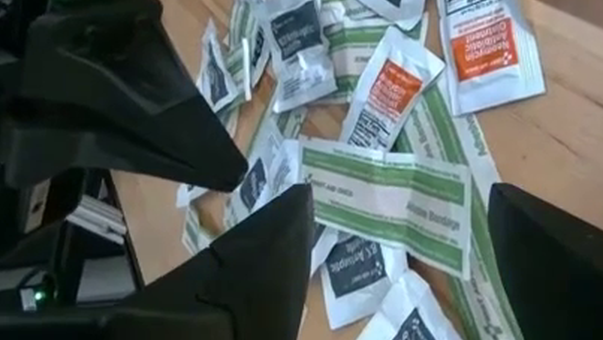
Estimate the physical length of the orange-print packet near (401, 71) from the picture. Answer: It comes to about 4.7 centimeters.
how far away is the green strip near (440, 187) from the camera in this shot Answer: Maybe 15.8 centimeters.
Give an estimate of the distance between the orange-print packet near (401, 71) and the green strip near (440, 187). Answer: I'd say 4.5 centimeters.
